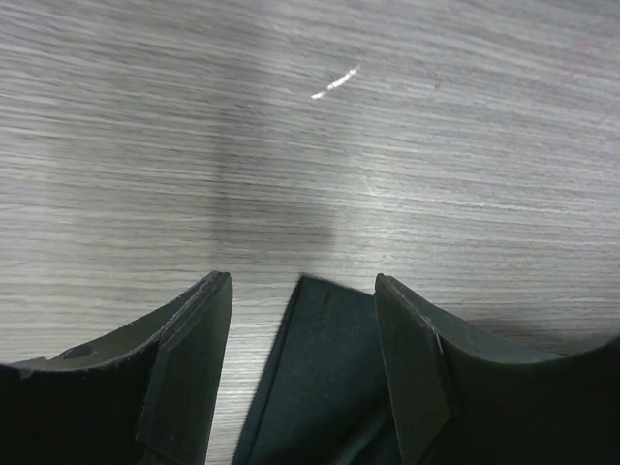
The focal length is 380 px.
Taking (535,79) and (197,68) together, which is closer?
(197,68)

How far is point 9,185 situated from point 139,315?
0.227 ft

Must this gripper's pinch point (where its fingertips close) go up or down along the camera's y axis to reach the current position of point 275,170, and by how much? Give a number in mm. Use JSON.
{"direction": "up", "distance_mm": 45}

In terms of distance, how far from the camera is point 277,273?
0.568 feet

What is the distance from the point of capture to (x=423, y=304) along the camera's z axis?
106 mm

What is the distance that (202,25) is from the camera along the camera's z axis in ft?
0.45

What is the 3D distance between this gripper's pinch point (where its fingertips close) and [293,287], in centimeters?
2.9

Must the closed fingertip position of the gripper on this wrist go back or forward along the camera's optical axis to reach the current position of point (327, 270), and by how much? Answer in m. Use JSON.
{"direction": "forward", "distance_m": 0.030}

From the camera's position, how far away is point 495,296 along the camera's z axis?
207 mm

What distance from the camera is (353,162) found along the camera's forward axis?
166mm

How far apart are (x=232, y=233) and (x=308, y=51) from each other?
0.08 meters

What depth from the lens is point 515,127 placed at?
180mm

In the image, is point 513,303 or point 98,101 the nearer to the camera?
point 98,101

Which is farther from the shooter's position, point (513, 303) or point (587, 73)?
point (513, 303)

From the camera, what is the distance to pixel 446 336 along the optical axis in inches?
3.23

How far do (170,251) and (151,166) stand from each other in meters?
0.04

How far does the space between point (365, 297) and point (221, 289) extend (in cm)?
8.5

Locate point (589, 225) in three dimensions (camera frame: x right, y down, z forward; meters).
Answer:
(0.155, -0.005, 0.209)

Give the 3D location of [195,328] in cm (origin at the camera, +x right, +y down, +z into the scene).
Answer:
(-2.9, 2.4, 9.7)

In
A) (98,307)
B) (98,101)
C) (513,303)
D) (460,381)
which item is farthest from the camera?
(513,303)

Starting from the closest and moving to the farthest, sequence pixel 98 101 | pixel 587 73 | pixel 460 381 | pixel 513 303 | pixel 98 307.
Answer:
pixel 460 381 → pixel 98 101 → pixel 98 307 → pixel 587 73 → pixel 513 303

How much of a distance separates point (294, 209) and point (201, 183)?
0.04 meters

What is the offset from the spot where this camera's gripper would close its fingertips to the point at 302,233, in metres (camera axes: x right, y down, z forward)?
(0.000, -0.019, 0.021)

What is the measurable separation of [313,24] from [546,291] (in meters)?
0.19

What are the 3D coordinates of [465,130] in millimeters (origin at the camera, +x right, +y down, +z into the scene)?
(71, -48, 175)

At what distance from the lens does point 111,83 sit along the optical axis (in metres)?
0.14

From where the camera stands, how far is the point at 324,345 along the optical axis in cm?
18.9
